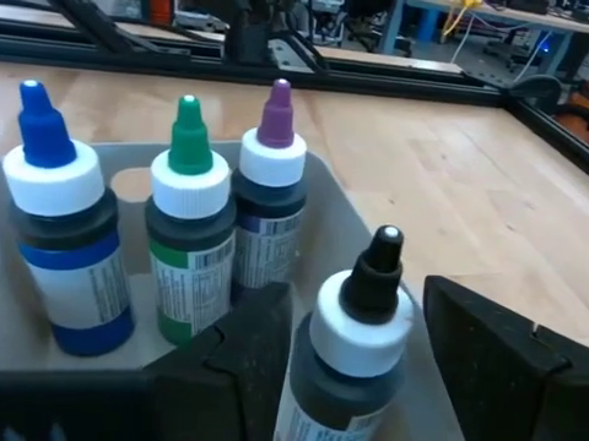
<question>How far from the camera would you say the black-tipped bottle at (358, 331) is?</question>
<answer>Roughly 9.5 centimetres.</answer>
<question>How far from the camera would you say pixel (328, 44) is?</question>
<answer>Roughly 200.7 centimetres.</answer>
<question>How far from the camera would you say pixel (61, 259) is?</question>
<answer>Roughly 14.5 centimetres.</answer>
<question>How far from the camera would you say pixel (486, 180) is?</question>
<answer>Roughly 37.6 centimetres.</answer>
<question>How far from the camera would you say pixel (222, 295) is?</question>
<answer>Roughly 18.3 centimetres.</answer>
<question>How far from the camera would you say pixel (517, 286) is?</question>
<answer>Roughly 26.5 centimetres.</answer>
